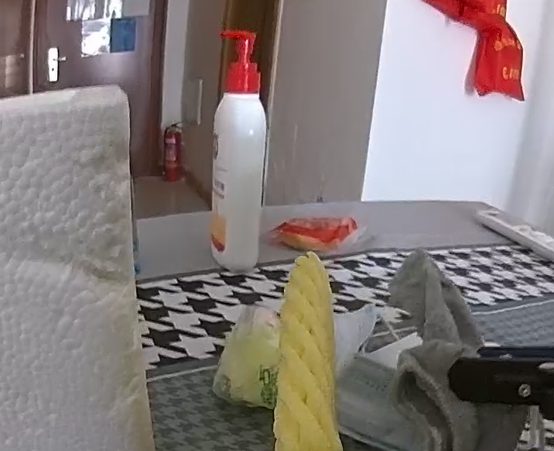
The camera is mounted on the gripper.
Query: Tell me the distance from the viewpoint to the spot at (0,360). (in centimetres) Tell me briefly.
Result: Estimated at 11.7 centimeters.
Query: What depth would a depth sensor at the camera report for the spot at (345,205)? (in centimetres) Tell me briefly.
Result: Around 61.1 centimeters.
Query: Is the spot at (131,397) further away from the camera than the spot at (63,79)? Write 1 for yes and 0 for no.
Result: 0
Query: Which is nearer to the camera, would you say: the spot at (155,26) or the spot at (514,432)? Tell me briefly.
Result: It's the spot at (514,432).
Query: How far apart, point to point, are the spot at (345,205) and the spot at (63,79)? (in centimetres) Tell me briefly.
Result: The distance is about 340.6 centimeters.
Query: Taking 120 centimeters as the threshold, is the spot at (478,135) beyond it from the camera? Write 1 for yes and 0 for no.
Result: 1
